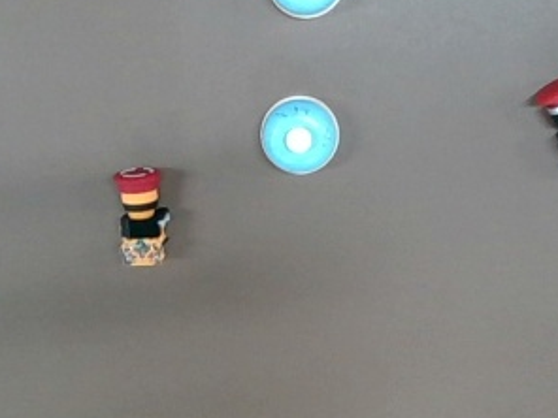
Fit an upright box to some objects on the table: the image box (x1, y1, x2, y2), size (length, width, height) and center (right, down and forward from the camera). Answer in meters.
light blue round cup: [260, 96, 339, 175]; [0.060, 0.056, 0.037]; [0.016, -0.060, 0.584] m

